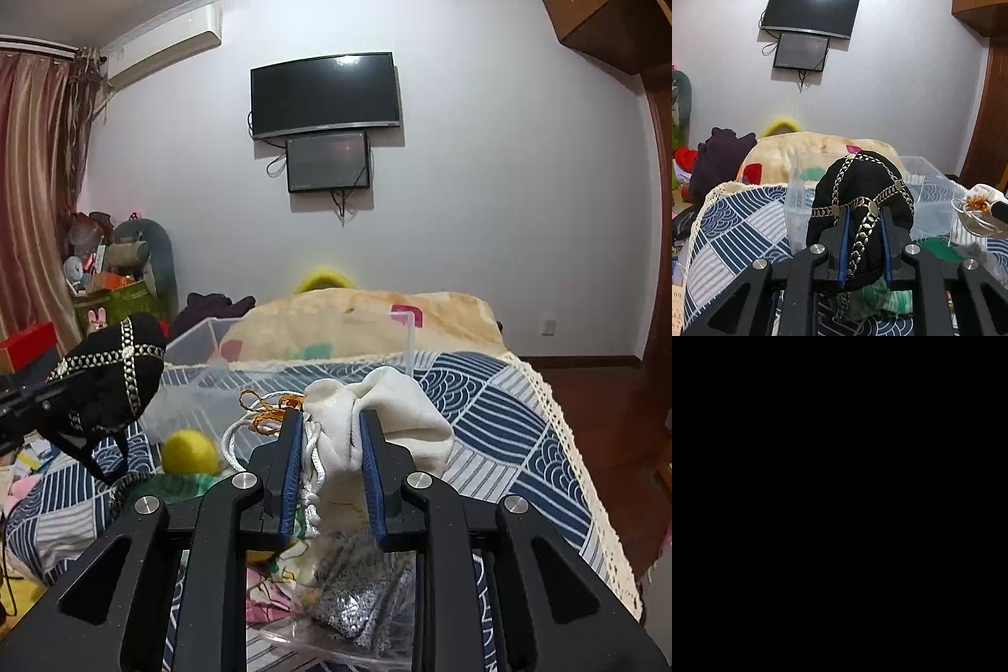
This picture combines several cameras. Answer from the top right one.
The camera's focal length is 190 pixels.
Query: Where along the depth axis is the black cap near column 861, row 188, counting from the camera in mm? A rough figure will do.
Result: Depth: 120 mm.
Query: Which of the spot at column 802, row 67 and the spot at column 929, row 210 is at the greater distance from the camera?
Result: The spot at column 802, row 67 is farther.
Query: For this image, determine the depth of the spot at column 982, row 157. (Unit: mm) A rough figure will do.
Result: It's 1857 mm away.
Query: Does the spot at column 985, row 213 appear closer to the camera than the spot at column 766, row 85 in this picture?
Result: Yes.
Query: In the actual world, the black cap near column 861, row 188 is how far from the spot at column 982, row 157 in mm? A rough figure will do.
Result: It comes to 2450 mm.
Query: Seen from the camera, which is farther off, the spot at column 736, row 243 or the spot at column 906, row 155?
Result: That's the spot at column 906, row 155.
